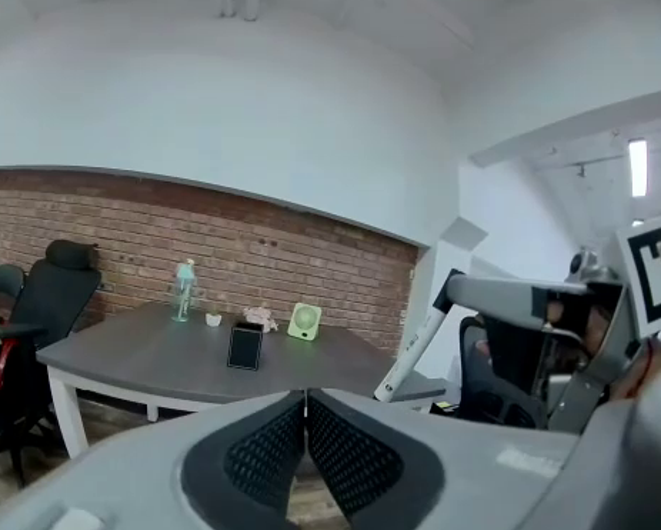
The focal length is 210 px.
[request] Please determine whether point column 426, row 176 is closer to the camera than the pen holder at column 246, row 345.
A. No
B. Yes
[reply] A
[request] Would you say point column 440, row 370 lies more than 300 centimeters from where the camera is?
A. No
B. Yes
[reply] A
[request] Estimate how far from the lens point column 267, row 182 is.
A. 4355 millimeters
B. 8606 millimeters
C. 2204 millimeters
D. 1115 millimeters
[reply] D
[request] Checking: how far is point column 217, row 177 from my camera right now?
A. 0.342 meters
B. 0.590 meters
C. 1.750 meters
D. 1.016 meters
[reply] D
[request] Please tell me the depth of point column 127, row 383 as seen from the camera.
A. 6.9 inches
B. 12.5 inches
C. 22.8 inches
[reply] B
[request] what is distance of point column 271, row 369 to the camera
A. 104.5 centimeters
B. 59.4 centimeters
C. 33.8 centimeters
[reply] B
